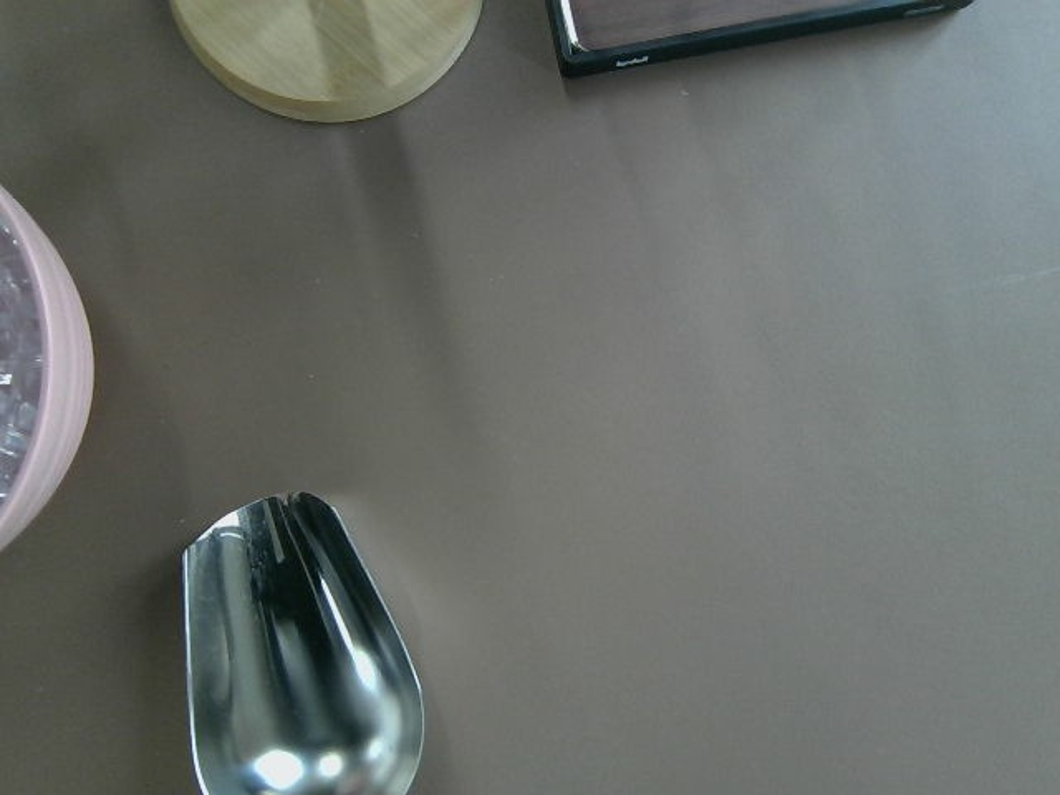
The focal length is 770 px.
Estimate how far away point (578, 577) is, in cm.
36.4
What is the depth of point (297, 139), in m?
0.367
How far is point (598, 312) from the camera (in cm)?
36.9
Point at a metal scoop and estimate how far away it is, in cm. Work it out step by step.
Position in the image: (303, 686)
Edges: (188, 650), (401, 642)
Apparent span = √((401 - 188)² + (650 - 642)²) = 213 px
Real span ≈ 9.1 cm
Depth = focal length · real span / apparent span = 770 · 9.1 / 213 = 32.9 cm
